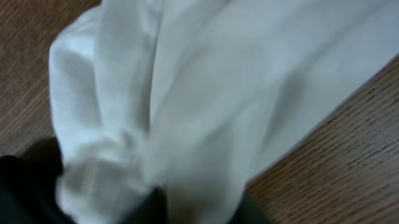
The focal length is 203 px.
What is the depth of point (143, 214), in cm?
6.3
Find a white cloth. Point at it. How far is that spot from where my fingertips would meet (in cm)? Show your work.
Where the fingertips would meet: pixel (197, 185), depth ≈ 9.5 cm
White cloth: pixel (206, 93), depth ≈ 9.1 cm
Ahead = object depth − fingertip depth = 9.1 − 9.5 = -0.4 cm
Right of the fingertips ≈ 0.4 cm
Down from the fingertips ≈ -4.3 cm
Straight-line distance = √(ahead² + right² + down²) = √((-0.4)² + 0.4² + (-4.3)²) = 4.3 cm
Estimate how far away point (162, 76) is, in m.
0.095
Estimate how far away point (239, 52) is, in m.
0.089
